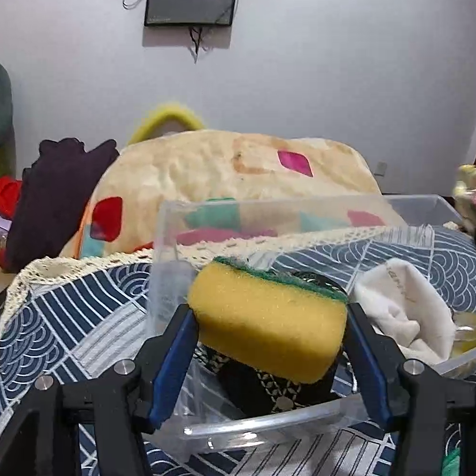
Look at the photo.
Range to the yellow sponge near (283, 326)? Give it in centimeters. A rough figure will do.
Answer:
The depth is 10 cm.
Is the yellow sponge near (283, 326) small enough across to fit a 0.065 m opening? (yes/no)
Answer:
Yes.
